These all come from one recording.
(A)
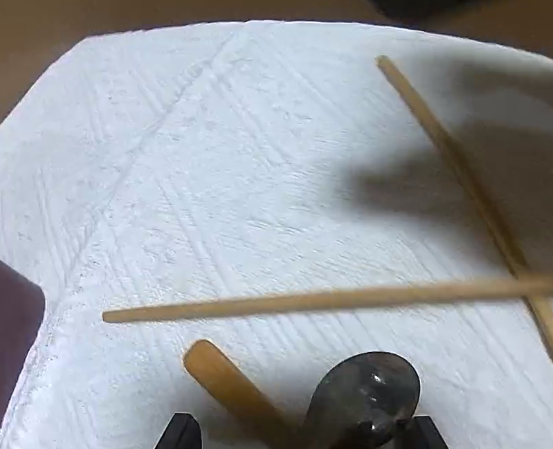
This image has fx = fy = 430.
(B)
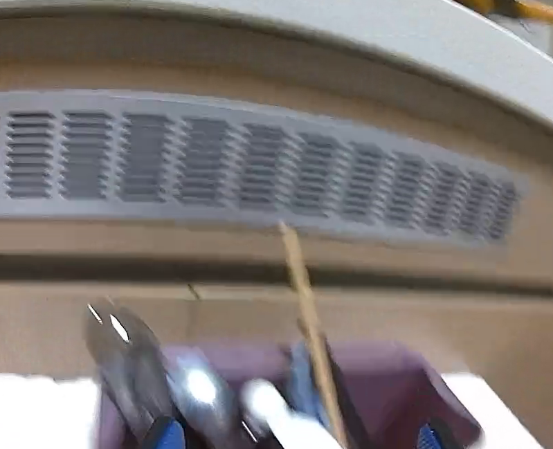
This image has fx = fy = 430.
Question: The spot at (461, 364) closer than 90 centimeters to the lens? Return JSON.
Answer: {"answer": true}

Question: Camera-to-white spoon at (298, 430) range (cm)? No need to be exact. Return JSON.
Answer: {"answer_cm": 16}

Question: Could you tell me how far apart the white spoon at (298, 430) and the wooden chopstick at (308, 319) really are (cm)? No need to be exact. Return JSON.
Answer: {"answer_cm": 6}

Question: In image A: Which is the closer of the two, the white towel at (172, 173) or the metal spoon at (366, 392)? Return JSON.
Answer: {"answer": "metal spoon"}

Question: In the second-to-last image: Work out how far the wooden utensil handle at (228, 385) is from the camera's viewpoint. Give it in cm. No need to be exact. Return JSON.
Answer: {"answer_cm": 13}

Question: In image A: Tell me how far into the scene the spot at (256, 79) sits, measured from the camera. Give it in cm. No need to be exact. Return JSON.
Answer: {"answer_cm": 20}

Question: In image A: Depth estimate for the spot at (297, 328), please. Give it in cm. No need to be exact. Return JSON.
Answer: {"answer_cm": 13}

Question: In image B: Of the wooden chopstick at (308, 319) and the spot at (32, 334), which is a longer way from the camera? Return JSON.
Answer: {"answer": "spot at (32, 334)"}

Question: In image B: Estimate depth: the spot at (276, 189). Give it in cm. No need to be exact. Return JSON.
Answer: {"answer_cm": 28}

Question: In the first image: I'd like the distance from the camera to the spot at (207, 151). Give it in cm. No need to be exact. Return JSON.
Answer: {"answer_cm": 19}

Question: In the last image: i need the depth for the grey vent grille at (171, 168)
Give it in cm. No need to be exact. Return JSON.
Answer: {"answer_cm": 25}

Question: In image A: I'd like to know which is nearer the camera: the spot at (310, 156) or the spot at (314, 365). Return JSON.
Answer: {"answer": "spot at (314, 365)"}

